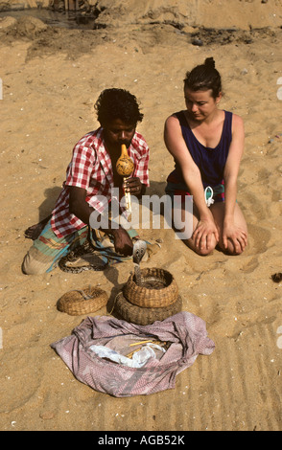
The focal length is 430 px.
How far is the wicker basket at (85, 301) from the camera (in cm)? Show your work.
Edge pixels: (56, 308), (108, 296)
Real span ≈ 40.3 cm
Span in pixels = sqrt((108 - 56)^2 + (308 - 296)^2) = 53 px
Distance = focal length * real span / span in pixels = 430 * 40.3 / 53 = 327.0 cm
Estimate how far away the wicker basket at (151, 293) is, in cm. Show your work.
Edge pixels: (123, 288), (178, 288)
Real span ≈ 39.2 cm
Span in pixels = 178 - 123 = 55 px
Distance = focal length * real span / span in pixels = 430 * 39.2 / 55 = 306.5 cm
